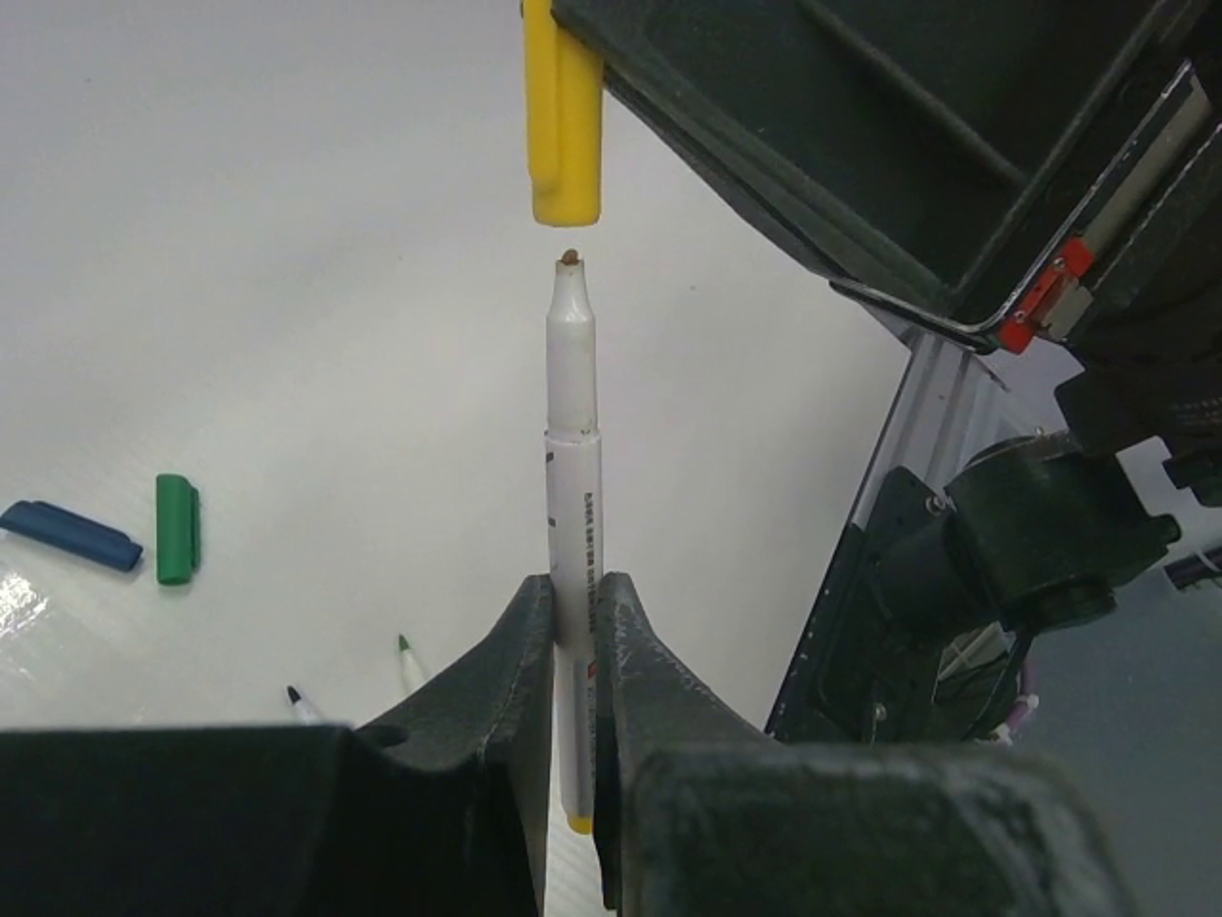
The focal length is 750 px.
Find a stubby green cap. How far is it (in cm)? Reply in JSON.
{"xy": [176, 528], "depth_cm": 27.3}
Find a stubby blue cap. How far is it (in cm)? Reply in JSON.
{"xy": [71, 535], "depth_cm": 25.5}
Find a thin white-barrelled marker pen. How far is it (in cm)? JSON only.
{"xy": [571, 478], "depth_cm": 12.6}
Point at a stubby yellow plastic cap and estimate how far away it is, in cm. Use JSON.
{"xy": [564, 115], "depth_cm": 10.9}
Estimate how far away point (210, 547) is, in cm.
28.4
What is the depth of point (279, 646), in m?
0.279
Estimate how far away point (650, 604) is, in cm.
36.9
